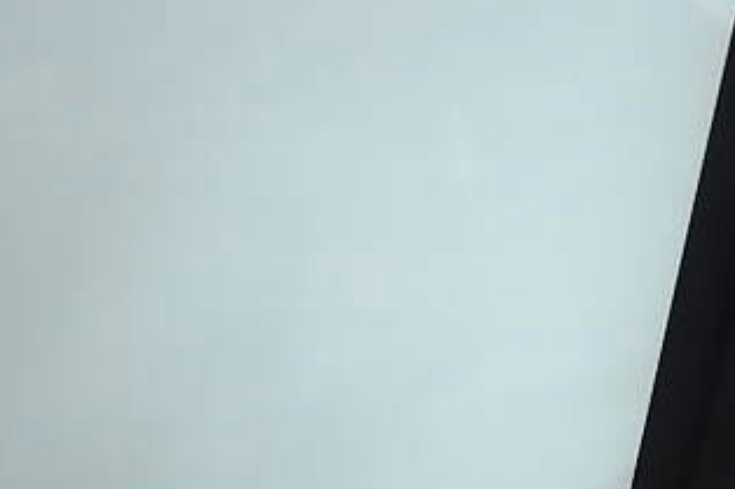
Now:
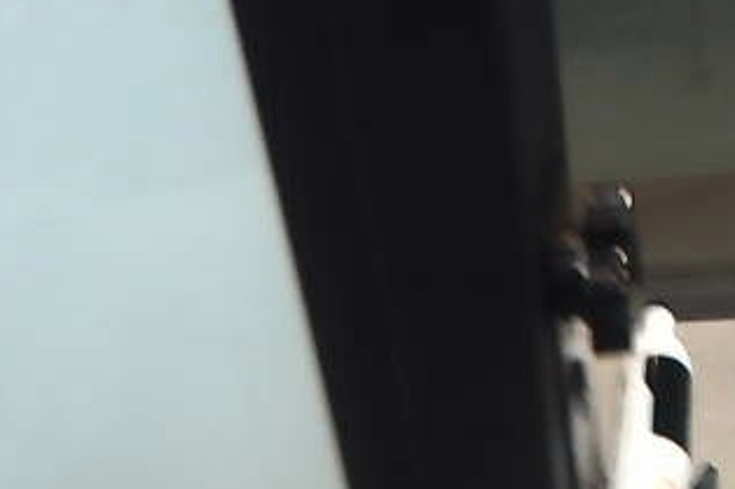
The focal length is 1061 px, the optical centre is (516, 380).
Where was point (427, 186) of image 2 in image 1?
out of view
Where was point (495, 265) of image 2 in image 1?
out of view
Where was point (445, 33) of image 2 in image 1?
out of view
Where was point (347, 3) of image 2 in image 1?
out of view
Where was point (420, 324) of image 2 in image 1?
out of view
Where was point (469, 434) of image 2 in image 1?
out of view
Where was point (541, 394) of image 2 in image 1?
out of view
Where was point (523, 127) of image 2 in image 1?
out of view
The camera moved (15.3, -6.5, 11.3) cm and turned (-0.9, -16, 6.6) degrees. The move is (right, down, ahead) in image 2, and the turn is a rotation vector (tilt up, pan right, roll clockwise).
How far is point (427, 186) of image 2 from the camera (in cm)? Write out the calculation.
Same point in image 1: out of view, so can't triangulate
Depth ≈ 12.8 cm
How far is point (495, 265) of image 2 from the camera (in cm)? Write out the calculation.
Same point in image 1: out of view, so can't triangulate
Depth ≈ 13.3 cm
